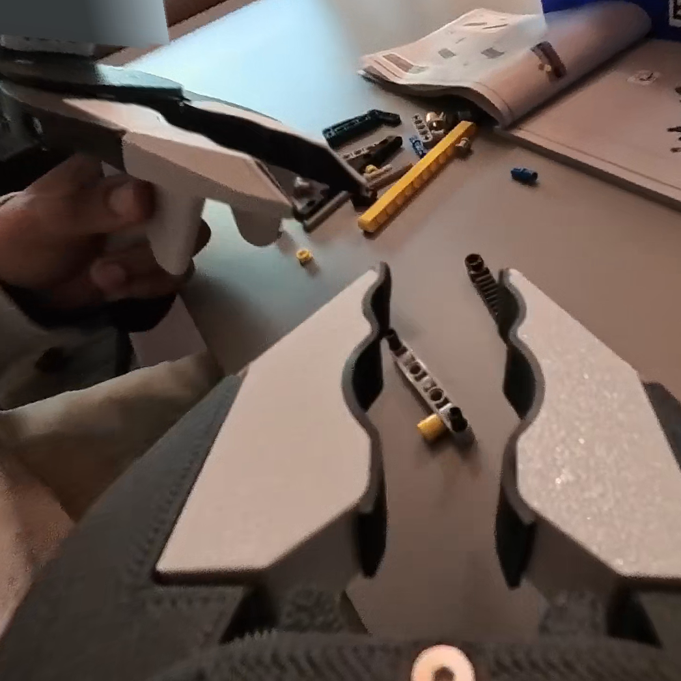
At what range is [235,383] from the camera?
9.8cm

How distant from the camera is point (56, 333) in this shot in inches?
12.21

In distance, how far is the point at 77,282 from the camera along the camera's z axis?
0.296 m

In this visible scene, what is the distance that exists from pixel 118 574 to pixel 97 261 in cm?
23.9

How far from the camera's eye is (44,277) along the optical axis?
0.288 meters

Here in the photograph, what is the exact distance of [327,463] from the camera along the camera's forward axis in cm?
8.0

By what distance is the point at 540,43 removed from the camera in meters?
0.303

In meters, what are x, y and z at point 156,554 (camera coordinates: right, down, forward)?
(-0.021, 0.026, 0.072)

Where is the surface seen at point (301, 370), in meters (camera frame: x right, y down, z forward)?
(-0.006, 0.005, 0.099)

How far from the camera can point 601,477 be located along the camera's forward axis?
0.228ft

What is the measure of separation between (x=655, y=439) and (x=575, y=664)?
0.128 ft

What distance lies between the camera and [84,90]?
0.778 ft

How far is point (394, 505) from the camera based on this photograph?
0.588ft

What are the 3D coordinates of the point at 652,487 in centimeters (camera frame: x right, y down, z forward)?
(4.4, 2.1, 6.7)
